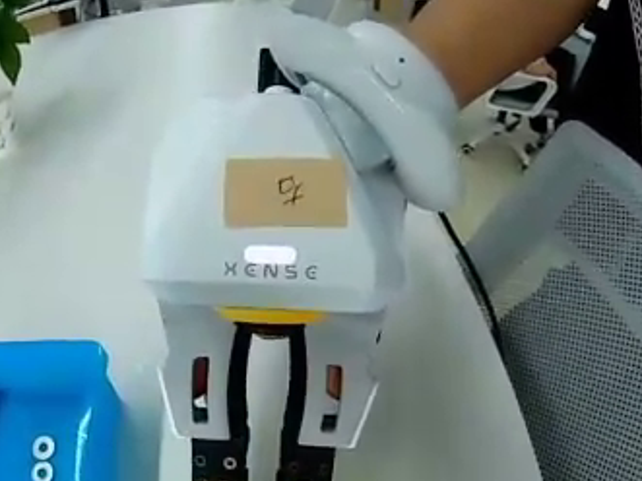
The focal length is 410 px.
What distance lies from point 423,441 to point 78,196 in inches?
15.16

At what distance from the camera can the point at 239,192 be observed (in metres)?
0.083

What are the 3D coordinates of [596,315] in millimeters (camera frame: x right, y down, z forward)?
(208, 45, 253)

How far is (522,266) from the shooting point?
319 mm

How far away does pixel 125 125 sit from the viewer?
1.629 ft

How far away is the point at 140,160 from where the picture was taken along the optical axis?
426mm

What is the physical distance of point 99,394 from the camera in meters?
0.177

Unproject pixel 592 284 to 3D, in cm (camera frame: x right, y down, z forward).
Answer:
(20.8, 2.3, 26.2)

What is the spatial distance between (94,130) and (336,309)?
52.9 centimetres

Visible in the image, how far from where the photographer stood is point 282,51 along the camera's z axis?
92 millimetres

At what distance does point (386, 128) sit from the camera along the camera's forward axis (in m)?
0.087

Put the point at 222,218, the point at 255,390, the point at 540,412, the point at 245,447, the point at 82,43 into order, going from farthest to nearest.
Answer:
the point at 82,43, the point at 540,412, the point at 255,390, the point at 245,447, the point at 222,218

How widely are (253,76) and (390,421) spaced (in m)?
0.597

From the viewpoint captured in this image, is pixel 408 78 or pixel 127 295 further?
pixel 127 295

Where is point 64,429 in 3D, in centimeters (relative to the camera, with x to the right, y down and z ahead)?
(-15.2, 11.0, 19.2)

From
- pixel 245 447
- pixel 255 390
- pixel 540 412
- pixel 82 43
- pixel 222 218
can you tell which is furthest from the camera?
pixel 82 43

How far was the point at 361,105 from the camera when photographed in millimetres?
87

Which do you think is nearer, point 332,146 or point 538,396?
point 332,146

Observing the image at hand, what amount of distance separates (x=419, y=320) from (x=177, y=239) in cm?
24.1

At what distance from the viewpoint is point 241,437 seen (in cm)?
14.5

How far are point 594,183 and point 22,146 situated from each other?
25.87 inches

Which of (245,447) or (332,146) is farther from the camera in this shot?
(245,447)

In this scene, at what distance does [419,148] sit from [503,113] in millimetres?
2455
